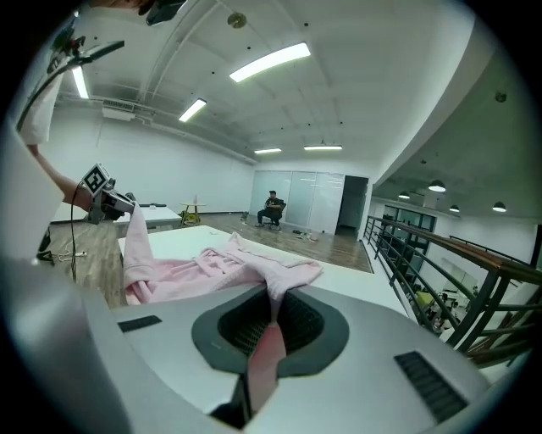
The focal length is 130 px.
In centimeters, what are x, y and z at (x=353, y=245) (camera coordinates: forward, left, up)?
(346.5, -243.1, -80.9)

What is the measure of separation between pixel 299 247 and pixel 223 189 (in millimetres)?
3995

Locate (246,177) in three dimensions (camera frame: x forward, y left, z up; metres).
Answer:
(6.019, 1.295, 2.014)

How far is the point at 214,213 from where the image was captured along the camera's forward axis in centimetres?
505.9

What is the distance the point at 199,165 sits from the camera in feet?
13.332

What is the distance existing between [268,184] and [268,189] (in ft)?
0.805

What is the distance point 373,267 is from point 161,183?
5.800 m

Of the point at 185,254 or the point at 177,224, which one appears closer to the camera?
the point at 185,254

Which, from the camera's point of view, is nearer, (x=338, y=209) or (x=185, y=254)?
(x=185, y=254)

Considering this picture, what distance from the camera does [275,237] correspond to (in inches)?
132.13

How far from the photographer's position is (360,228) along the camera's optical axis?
405.3cm

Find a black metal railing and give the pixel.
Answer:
[441,272]

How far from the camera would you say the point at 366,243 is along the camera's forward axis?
340.6 centimetres

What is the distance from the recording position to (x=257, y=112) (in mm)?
3353

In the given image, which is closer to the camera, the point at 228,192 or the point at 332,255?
the point at 332,255

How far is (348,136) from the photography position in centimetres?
359.2

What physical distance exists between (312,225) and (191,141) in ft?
17.976

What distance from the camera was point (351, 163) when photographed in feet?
13.212
